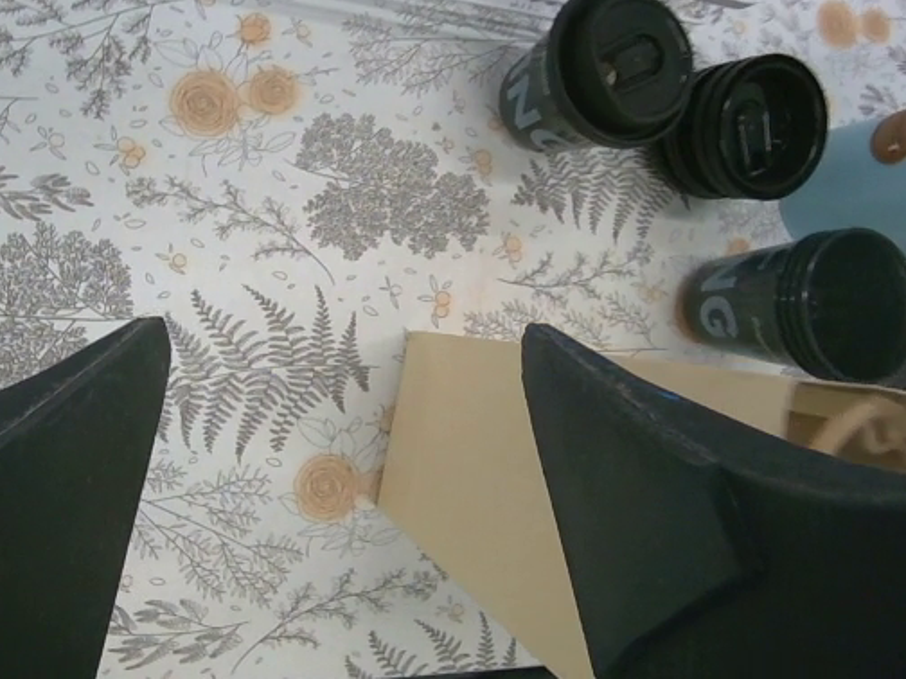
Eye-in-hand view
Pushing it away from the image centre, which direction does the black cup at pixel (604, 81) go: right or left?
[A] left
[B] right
[B]
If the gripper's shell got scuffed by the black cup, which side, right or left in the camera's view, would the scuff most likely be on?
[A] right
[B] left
[A]
